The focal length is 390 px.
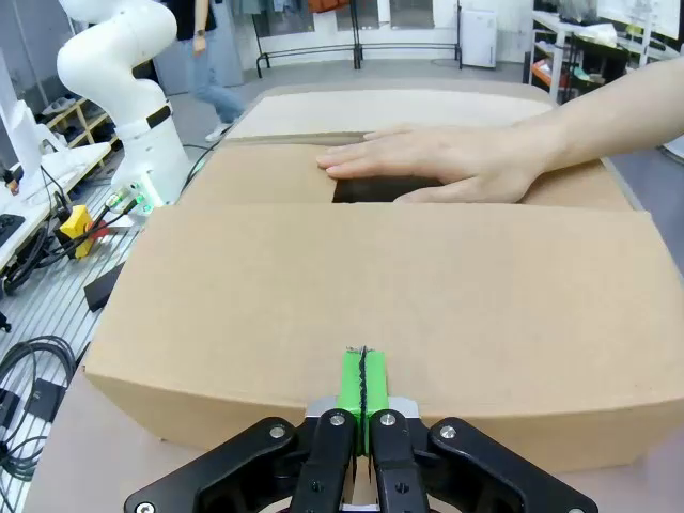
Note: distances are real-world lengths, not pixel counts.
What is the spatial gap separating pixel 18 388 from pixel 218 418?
54.7cm

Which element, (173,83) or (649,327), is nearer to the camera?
(649,327)

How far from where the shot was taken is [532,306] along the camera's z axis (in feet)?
0.582

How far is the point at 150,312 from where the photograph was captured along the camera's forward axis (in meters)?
0.202

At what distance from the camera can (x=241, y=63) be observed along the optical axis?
3.461 meters

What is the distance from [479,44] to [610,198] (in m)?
3.673

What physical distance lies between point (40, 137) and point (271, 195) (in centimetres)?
96.6

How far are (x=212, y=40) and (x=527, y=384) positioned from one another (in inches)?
158.29

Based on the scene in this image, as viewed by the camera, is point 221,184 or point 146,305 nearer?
point 146,305

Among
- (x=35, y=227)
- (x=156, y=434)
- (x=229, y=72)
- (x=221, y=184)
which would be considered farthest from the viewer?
(x=229, y=72)

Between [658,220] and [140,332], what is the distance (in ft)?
7.700

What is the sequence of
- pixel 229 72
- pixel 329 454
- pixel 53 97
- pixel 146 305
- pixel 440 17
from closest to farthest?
pixel 329 454 < pixel 146 305 < pixel 53 97 < pixel 440 17 < pixel 229 72

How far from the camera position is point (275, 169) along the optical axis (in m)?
0.306

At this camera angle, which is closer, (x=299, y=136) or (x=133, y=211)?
(x=299, y=136)

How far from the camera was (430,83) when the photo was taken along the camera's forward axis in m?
0.688

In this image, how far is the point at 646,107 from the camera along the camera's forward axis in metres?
0.223

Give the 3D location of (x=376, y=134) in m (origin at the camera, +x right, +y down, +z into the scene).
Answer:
(0.028, -0.111, 0.312)

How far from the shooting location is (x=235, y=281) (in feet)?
0.690

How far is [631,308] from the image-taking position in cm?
16.6

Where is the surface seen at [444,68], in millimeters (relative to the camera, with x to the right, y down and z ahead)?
(955, -1866, 3251)

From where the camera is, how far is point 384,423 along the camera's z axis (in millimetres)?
102

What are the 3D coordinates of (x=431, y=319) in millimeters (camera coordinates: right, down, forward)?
(42, 25, 180)

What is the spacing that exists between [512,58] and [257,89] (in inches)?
101.42
